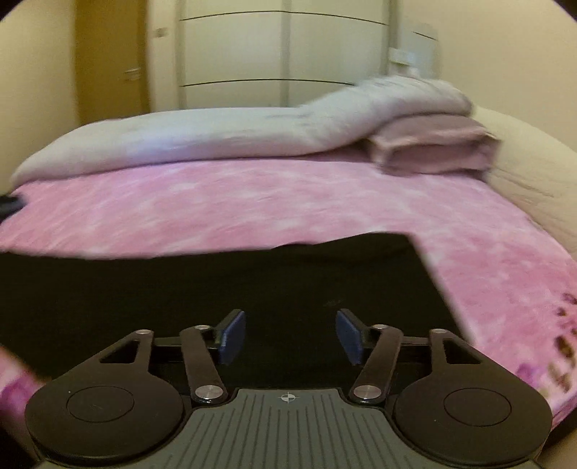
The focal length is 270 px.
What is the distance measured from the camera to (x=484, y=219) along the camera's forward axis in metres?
0.56

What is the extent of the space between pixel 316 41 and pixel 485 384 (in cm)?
235.6

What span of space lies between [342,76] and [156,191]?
1925 mm

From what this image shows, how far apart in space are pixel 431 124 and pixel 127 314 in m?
0.96

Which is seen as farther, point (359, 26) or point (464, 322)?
point (359, 26)

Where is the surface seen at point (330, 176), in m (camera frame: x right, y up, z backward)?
(0.128, 0.204, -0.734)

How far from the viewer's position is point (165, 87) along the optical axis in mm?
1803

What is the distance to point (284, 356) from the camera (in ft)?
0.88

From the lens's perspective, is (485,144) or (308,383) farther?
(485,144)

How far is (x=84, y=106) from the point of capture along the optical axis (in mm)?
1673

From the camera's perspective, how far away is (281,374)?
0.813 feet

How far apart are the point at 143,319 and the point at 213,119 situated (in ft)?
2.61

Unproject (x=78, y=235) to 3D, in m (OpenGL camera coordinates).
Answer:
(-0.466, 0.032, -0.485)

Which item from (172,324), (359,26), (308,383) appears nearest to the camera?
(308,383)

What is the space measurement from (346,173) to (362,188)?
0.345 feet

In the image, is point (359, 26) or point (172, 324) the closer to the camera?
point (172, 324)

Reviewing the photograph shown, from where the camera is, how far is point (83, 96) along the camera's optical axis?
1.61 meters

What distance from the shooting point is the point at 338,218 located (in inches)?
21.36

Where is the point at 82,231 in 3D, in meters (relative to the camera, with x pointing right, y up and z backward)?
(-0.467, 0.042, -0.499)

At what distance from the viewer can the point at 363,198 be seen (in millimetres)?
626

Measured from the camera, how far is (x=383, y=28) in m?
1.57

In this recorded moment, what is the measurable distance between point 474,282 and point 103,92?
105.22 inches

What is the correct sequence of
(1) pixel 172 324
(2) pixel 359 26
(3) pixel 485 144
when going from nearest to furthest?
(1) pixel 172 324 < (3) pixel 485 144 < (2) pixel 359 26
